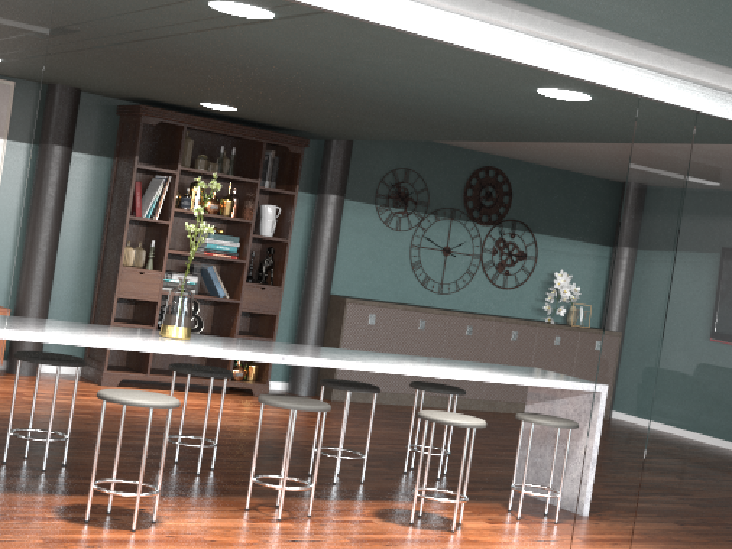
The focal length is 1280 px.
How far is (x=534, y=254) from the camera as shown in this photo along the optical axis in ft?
38.1

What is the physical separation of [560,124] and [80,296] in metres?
4.22

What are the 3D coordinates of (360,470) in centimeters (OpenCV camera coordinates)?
(-3, 109, 713)

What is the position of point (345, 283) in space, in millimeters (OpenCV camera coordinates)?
(-168, 78, 10615)

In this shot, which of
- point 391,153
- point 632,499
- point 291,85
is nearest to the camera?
point 632,499

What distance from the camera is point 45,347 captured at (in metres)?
9.41

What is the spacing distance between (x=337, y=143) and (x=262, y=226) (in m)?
0.95

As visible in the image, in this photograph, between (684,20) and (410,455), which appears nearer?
(684,20)

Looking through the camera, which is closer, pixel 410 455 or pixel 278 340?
pixel 410 455

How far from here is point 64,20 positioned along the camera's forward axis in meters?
5.92

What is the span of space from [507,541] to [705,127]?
2.21m

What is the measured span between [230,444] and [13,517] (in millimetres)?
2476

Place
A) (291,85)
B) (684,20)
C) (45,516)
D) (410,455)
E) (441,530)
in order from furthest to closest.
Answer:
(410,455)
(291,85)
(441,530)
(45,516)
(684,20)

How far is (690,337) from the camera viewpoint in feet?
15.1

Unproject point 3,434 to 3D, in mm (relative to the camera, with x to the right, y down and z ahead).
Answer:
(-1850, 820, 6729)

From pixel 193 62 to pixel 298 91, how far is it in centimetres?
74

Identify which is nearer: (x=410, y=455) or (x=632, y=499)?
(x=632, y=499)

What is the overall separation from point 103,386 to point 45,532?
432cm

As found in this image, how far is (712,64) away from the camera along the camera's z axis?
441 centimetres

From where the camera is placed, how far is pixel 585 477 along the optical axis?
442cm

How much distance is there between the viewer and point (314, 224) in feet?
33.7

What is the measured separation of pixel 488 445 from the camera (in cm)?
886

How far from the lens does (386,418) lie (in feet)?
31.4
